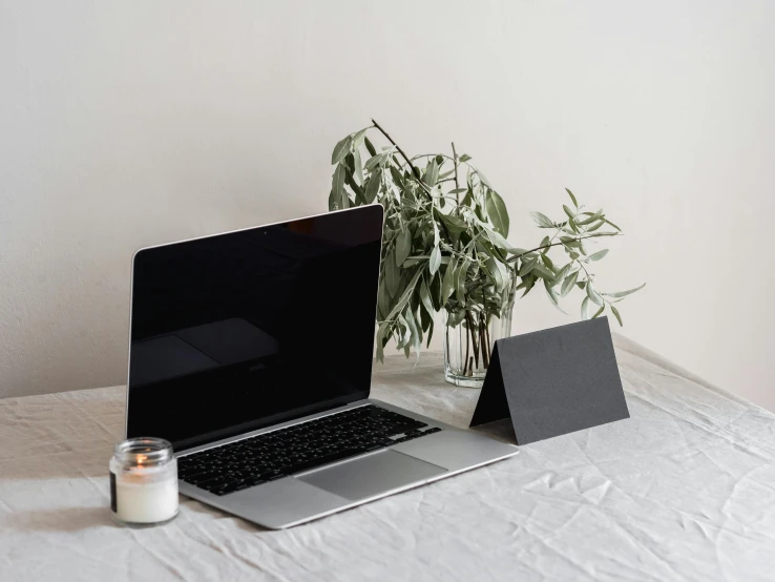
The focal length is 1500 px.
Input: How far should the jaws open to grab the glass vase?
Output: 0.07m
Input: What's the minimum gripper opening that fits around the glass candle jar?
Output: 0.06m
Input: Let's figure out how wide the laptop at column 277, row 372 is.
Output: 0.32m
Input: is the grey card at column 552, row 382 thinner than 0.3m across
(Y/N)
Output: Y
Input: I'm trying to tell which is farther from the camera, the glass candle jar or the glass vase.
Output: the glass vase
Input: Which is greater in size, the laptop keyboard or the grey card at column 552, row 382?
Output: the laptop keyboard
